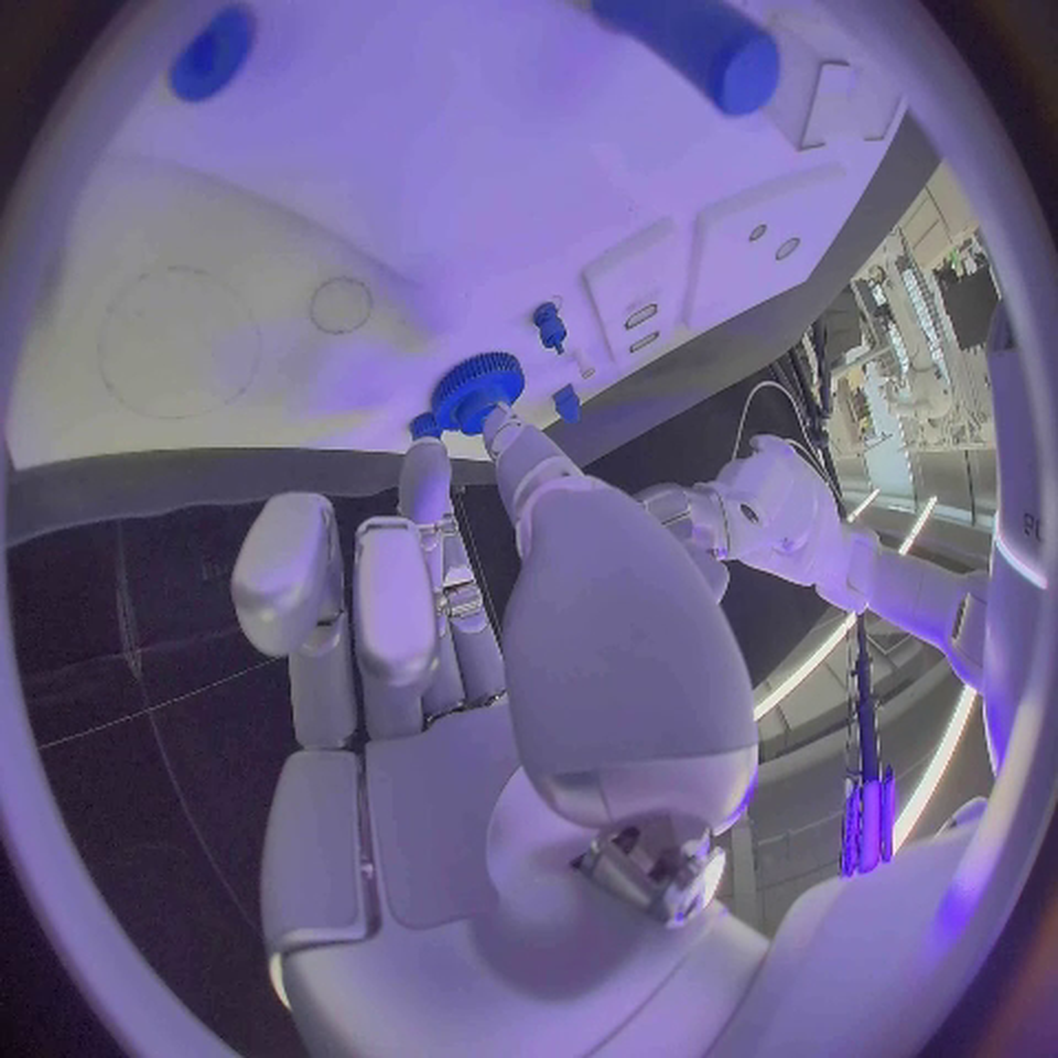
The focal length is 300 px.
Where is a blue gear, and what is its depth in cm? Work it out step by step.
Location: (463, 397)
Edge pixels: (440, 423), (515, 358)
Apparent size = sqrt((515 - 440)^2 + (423 - 358)^2) = 99 px
True size ≈ 5.5 cm
Depth = focal length * true size / apparent size = 300 * 5.5 / 99 = 16.7 cm
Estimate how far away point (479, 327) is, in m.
0.134
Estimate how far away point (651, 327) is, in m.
0.178
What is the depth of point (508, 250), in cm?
9.6
